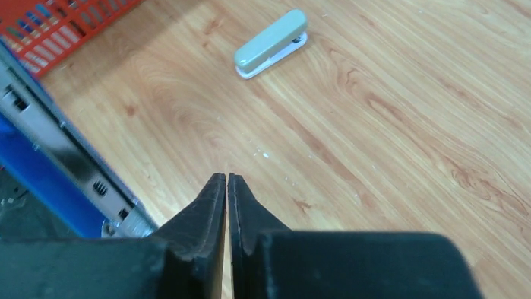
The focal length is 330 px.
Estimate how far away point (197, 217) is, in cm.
9.2
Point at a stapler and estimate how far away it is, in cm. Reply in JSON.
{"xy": [281, 39], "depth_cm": 40.4}
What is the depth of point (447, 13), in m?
0.432
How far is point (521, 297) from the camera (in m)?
0.329
